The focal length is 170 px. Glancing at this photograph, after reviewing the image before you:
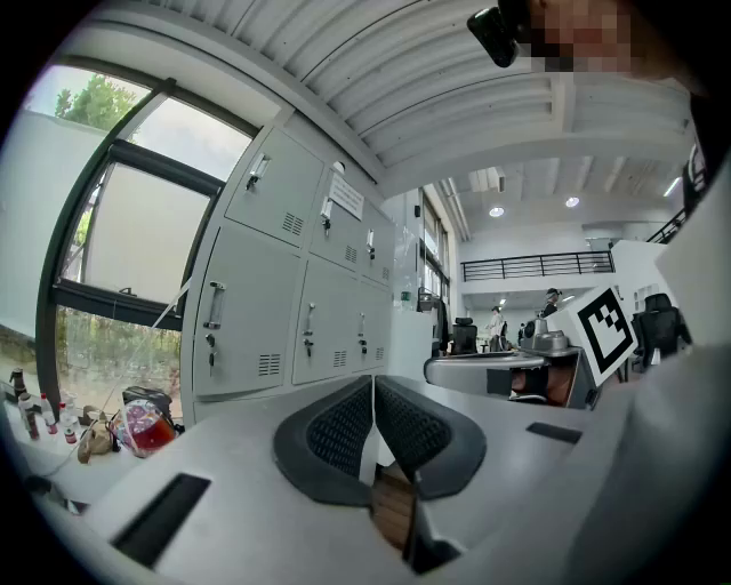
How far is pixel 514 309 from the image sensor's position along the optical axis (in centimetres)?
465.0

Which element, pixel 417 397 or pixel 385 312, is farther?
pixel 385 312

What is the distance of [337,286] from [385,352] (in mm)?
489

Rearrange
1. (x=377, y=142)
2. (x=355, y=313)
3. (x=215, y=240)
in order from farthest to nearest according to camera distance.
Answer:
(x=377, y=142), (x=355, y=313), (x=215, y=240)

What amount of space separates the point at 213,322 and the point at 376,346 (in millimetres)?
706

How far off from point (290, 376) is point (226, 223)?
0.483 metres

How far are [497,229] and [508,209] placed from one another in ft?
2.957

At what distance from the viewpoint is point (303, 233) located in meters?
0.559

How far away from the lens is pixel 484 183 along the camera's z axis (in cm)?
382.4

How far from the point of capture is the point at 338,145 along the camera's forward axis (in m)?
1.298

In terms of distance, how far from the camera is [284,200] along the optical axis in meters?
0.500

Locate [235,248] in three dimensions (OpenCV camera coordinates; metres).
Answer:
(-0.338, -0.112, 0.373)

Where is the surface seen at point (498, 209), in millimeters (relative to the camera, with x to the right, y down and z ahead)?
(4209, -2666, 4477)

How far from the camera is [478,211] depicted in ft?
16.207

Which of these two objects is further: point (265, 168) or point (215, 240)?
point (265, 168)

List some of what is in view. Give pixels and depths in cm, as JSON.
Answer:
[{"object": "lockers", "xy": [246, 309], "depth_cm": 39.4}]

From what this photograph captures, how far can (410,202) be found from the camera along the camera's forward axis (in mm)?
2519

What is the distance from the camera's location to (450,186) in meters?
4.094
